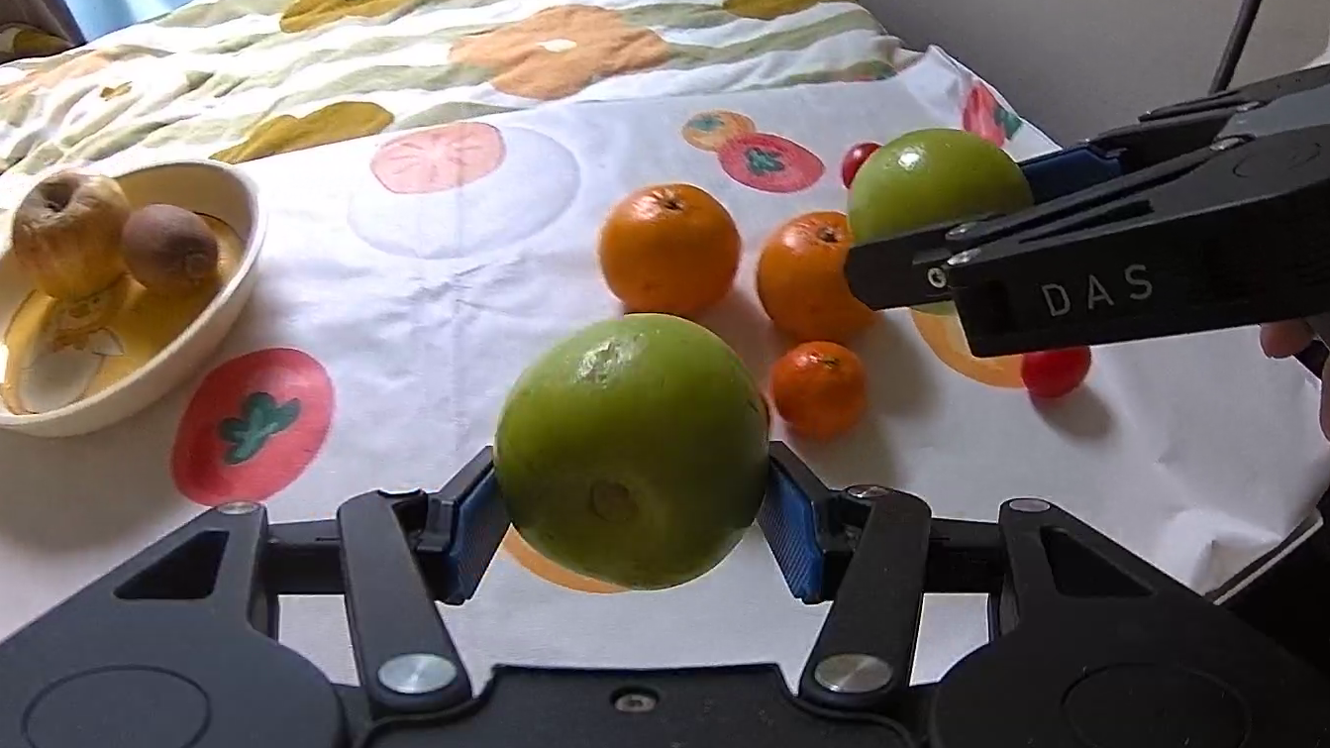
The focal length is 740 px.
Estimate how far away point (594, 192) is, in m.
0.393
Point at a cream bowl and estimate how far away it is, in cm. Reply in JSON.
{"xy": [189, 342], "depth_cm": 26.6}
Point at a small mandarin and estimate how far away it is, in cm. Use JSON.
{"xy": [819, 387], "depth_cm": 25.8}
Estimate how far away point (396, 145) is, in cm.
43.5
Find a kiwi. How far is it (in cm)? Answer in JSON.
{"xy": [170, 247], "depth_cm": 30.4}
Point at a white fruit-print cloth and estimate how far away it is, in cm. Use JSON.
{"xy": [451, 301], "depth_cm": 33.0}
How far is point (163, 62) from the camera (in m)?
0.985
